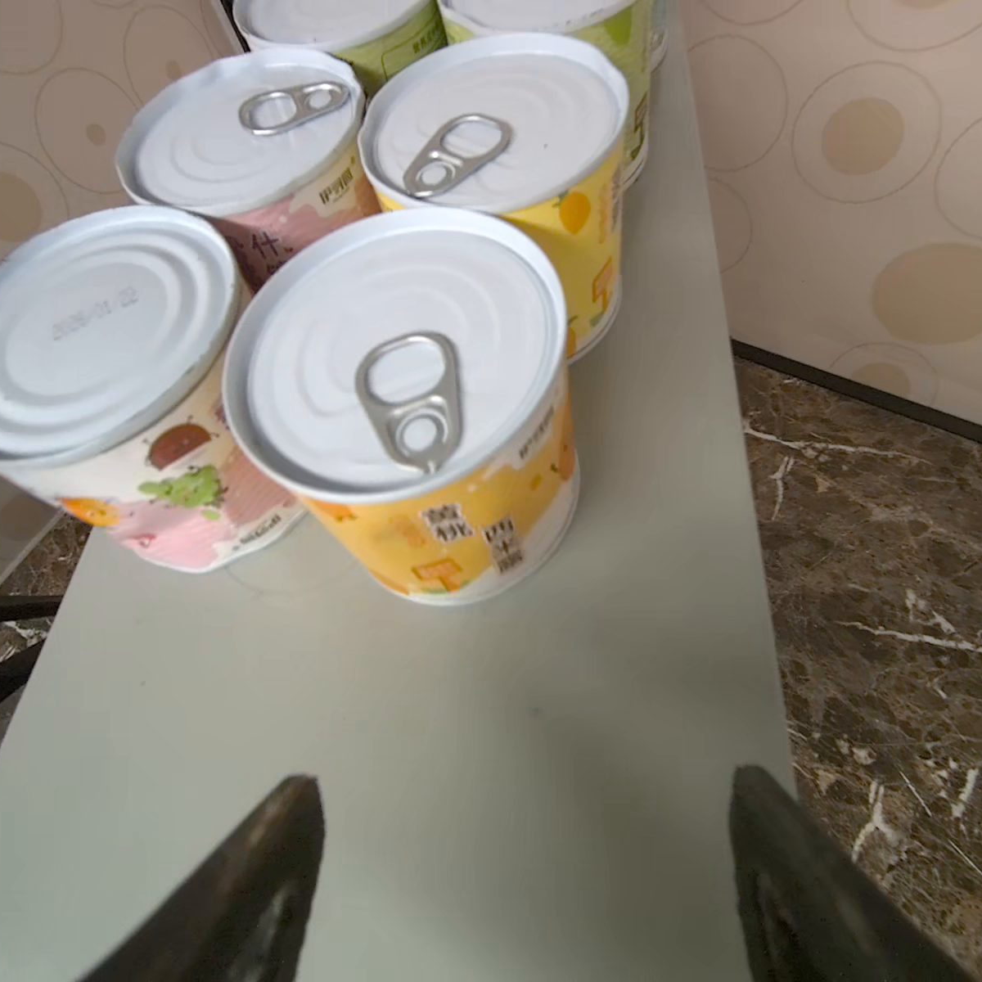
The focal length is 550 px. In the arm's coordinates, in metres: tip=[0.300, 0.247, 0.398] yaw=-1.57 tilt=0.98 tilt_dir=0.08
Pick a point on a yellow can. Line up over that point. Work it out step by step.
Yellow can: at (495, 131)
Going straight down, the gripper lands at: (540, 803)
Offset right in the picture: about -0.003 m
Offset up in the picture: about 0.152 m
Picture right, in the arm's axes = (cos(yaw), sin(yaw)) = (cos(-1.57), sin(-1.57)) = (0.001, -1.000)
Picture up, in the arm's axes = (-sin(yaw), cos(yaw)) = (1.000, 0.001)
Move = offset right * picture right + offset up * picture up = -0.003 * (0.001, -1.000) + 0.152 * (1.000, 0.001) = (0.152, 0.003) m
New position = tip + move = (0.300, 0.247) + (0.152, 0.003) = (0.452, 0.250) m
Length of the move = sqrt(0.152^2 + 0.003^2) = 0.152 m
Lined up before the move (within 0.02 m)? 0.152 >= 0.02, so no
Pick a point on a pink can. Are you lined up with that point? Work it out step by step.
Pink can: at (239, 148)
Going straight down, the gripper lands at: (540, 803)
Offset right in the picture: about -0.080 m
Offset up in the picture: about 0.159 m
Picture right, in the arm's axes = (cos(yaw), sin(yaw)) = (cos(-1.57), sin(-1.57)) = (0.001, -1.000)
Picture up, in the arm's axes = (-sin(yaw), cos(yaw)) = (1.000, 0.001)
Move = offset right * picture right + offset up * picture up = -0.080 * (0.001, -1.000) + 0.159 * (1.000, 0.001) = (0.159, 0.080) m
New position = tip + move = (0.300, 0.247) + (0.159, 0.080) = (0.459, 0.327) m
Length of the move = sqrt(0.159^2 + 0.080^2) = 0.178 m
Lined up (within 0.02 m)? 0.178 >= 0.02, so no
